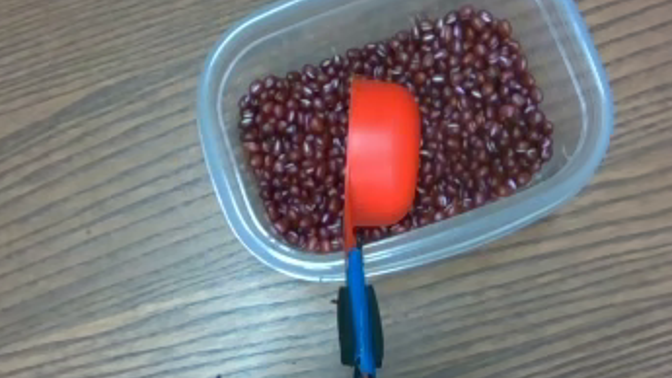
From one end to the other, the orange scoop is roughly 6cm.
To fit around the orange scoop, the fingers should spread 3cm.
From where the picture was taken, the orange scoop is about 25cm away.
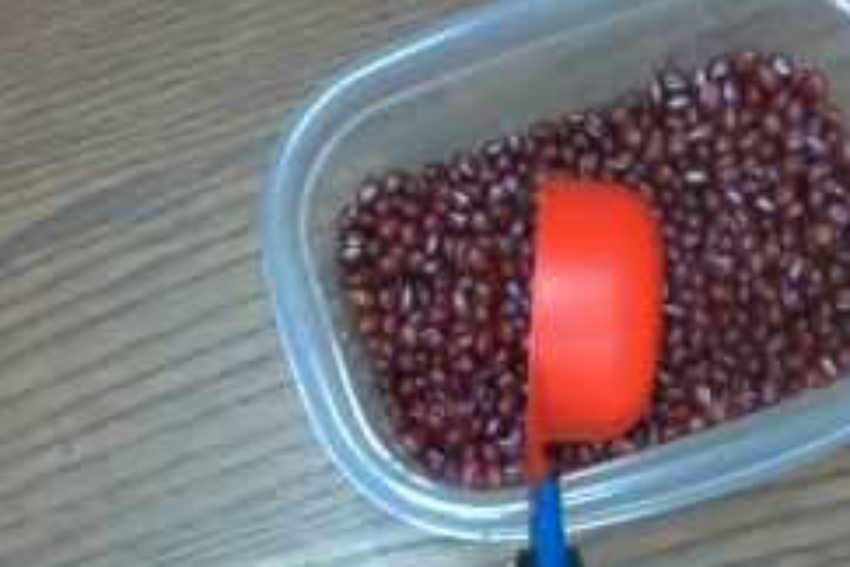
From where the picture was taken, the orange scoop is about 25cm away.
